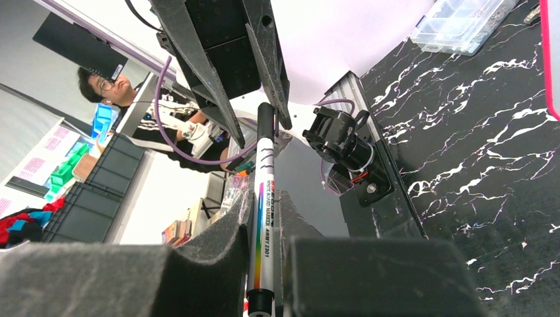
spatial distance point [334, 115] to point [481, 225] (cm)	26.5
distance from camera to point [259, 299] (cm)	9.0
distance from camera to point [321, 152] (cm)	50.6
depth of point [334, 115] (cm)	49.5
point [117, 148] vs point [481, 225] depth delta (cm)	207.3
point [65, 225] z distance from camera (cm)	188.1
